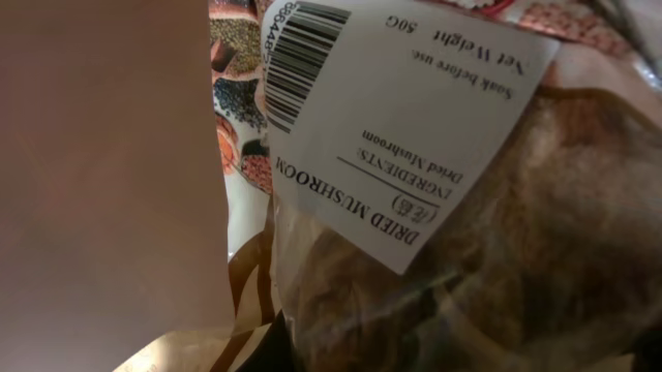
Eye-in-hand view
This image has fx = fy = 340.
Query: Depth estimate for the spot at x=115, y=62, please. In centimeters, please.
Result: 36.3 centimeters
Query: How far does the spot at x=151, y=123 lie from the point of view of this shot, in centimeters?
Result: 36.2 centimeters
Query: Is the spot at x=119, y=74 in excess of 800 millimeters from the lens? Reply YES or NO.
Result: NO
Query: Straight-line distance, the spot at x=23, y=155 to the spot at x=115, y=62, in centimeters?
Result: 13.0 centimeters
